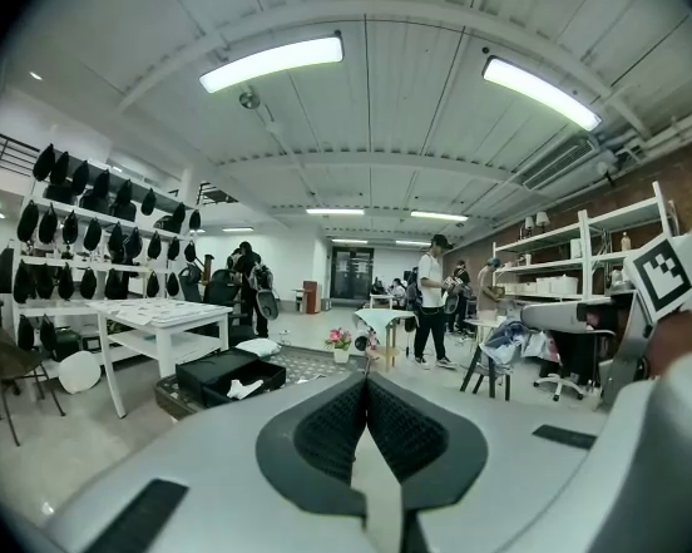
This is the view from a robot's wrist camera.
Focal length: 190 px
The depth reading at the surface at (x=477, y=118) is five feet.
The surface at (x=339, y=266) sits eighteen feet from the camera.
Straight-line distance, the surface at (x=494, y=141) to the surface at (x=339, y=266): fifteen feet.
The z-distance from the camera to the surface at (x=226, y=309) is four feet.
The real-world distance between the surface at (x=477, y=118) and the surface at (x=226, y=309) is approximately ten feet.
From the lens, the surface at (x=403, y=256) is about seventeen feet away.
